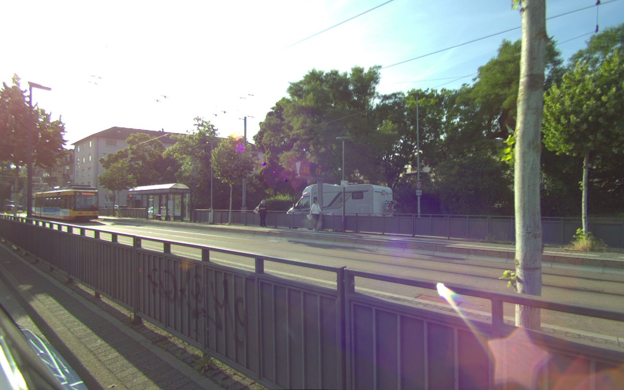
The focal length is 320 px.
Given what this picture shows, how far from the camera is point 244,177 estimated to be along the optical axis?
21.3m

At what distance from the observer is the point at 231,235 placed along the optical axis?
1732 cm

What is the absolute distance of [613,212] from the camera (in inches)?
784

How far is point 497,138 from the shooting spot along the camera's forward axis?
2205 centimetres

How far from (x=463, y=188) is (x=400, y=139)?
1783 cm

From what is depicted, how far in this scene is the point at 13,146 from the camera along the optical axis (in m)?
12.6

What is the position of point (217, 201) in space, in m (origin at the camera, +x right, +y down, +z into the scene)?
(-10.51, 0.79, 38.08)

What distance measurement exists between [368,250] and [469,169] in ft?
38.9

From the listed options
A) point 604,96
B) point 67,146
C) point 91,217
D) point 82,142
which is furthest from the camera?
point 82,142

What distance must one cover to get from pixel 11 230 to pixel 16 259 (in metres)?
2.55

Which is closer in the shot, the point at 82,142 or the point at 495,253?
the point at 495,253

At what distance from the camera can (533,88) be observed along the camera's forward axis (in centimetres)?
156

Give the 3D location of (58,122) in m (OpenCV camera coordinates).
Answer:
(-10.49, -2.92, 13.67)

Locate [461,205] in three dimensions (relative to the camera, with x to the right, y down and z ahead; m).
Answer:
(9.33, 0.66, 19.58)

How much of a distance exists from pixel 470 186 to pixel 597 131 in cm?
911

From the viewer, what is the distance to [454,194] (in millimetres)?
19625

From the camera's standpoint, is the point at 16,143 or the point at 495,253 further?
the point at 16,143

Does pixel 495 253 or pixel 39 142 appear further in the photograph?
pixel 39 142

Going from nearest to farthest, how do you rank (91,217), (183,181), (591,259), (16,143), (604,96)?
(591,259) → (604,96) → (16,143) → (91,217) → (183,181)

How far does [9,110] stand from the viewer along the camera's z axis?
1302cm

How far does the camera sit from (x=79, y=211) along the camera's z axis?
28.9 m

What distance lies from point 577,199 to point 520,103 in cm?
2533

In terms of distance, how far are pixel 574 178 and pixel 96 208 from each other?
38.5m
